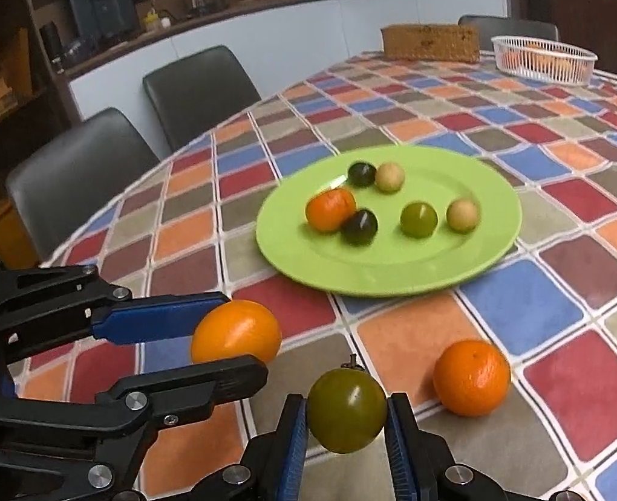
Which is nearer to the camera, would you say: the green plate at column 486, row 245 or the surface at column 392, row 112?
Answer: green plate at column 486, row 245
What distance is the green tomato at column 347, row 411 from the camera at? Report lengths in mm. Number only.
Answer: 100
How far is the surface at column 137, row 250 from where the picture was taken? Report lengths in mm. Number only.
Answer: 378
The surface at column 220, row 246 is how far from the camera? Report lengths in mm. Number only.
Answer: 338
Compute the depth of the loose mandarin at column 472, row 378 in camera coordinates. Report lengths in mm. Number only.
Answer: 152
